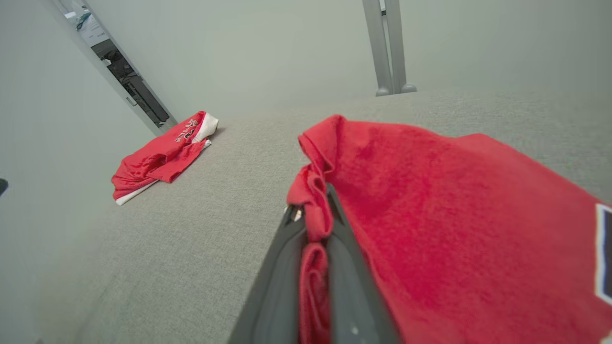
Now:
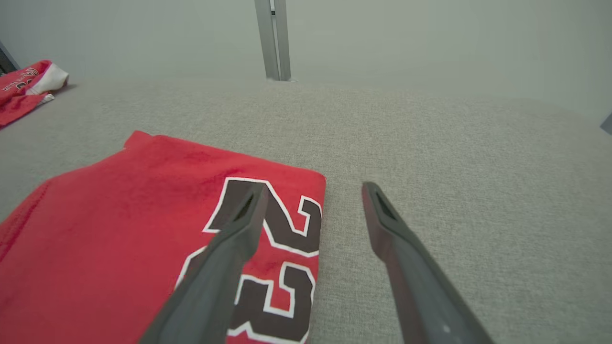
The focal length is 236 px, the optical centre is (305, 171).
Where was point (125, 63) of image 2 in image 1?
[247, 99]
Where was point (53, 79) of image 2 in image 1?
[209, 126]
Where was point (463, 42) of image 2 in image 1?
out of view
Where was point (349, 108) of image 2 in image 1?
[544, 113]
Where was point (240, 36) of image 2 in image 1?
[349, 50]
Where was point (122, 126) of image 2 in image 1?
[279, 167]
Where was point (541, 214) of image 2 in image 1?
out of view
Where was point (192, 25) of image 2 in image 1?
[303, 52]
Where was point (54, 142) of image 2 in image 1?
[225, 187]
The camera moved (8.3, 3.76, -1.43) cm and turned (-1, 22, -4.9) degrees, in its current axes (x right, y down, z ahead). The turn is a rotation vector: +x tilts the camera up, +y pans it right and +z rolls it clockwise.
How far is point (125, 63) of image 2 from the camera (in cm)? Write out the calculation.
Same point in image 1: (247, 99)
Lens distortion: too large to triangulate
Depth by eye ≈ 75.3 cm
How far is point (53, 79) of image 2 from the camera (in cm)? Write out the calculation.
Same point in image 1: (209, 126)
Lens distortion: too large to triangulate
Depth by eye ≈ 38.0 cm
